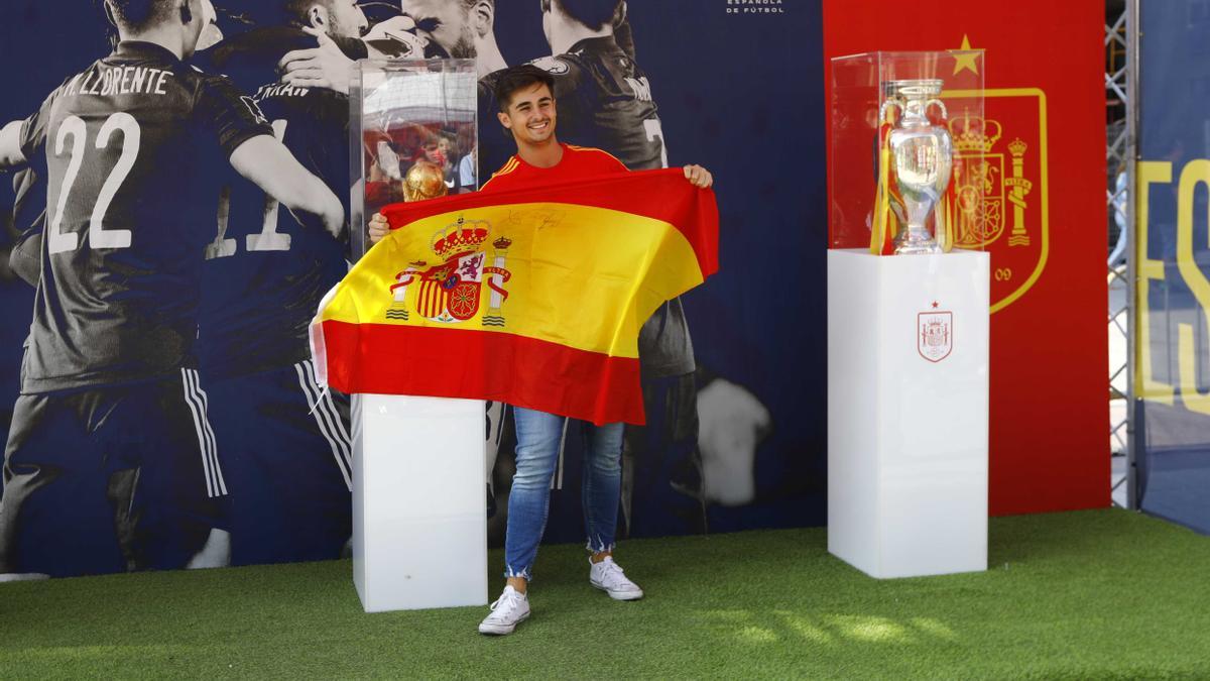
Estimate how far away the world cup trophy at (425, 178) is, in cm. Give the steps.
Endpoints: (402, 184), (448, 185)
Real size ≈ 12.0 cm
Size in pixels = √((448 − 402)² + (185 − 184)²) = 46 px
Focal length ≈ 1450 px
Distance from the camera = focal length × real size / size in pixels = 1450 × 12.0 / 46 = 378.3 cm
